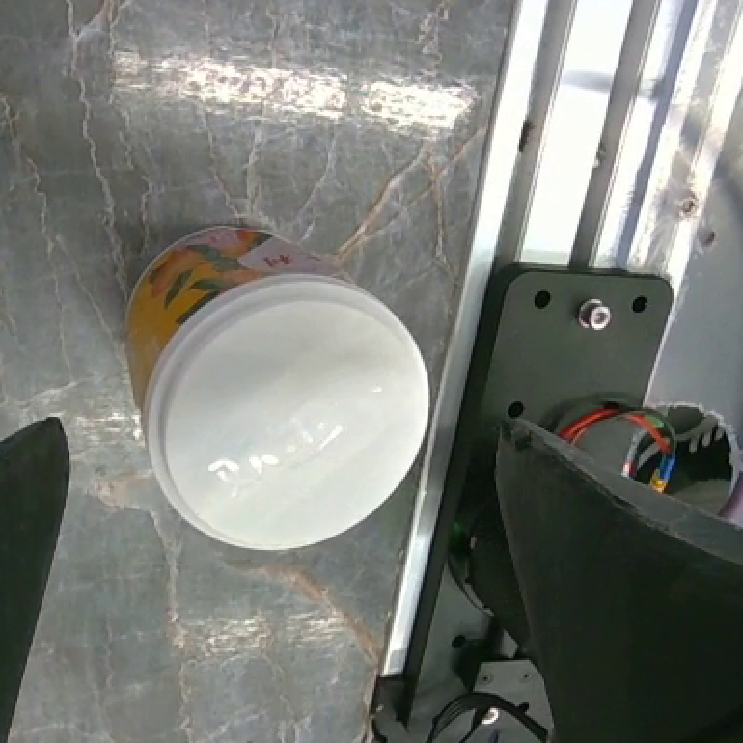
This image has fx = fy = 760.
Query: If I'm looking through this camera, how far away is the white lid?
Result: 6.5 inches.
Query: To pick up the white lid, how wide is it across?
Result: 2.5 inches.
